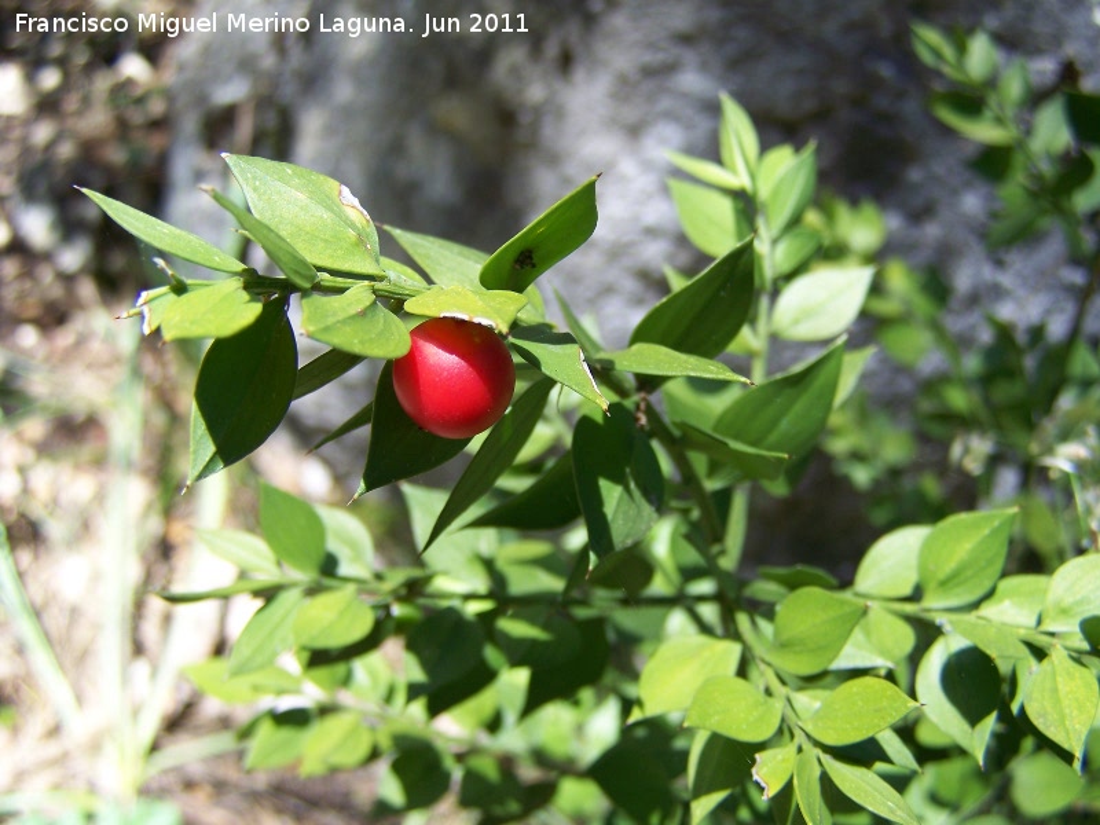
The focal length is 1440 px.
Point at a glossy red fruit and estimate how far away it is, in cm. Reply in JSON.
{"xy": [454, 377], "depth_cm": 13.8}
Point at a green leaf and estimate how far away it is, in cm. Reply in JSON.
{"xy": [242, 392], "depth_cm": 14.0}
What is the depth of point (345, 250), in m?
0.142
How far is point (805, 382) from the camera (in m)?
0.185
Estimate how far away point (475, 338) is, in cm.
13.9
